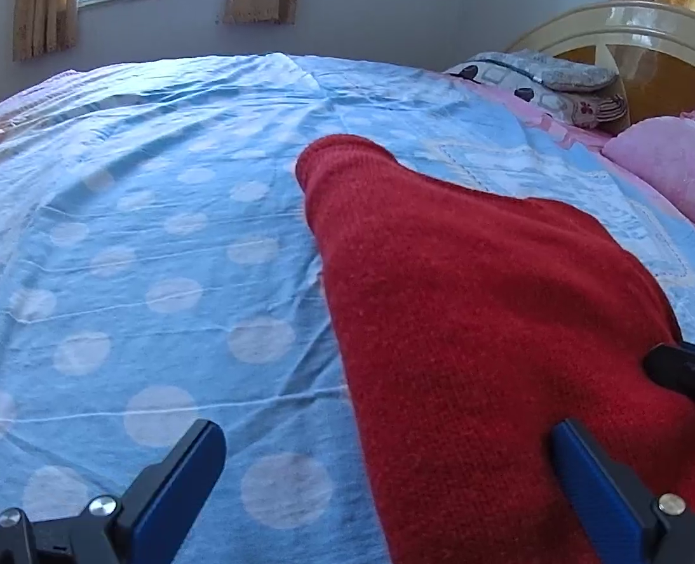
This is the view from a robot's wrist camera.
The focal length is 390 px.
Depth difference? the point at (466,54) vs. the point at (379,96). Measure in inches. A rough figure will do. 44 in
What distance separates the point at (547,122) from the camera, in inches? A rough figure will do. 28 in
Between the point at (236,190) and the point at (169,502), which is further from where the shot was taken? the point at (236,190)
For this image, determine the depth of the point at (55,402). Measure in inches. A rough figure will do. 5 in
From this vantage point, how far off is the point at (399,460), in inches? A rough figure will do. 3 in
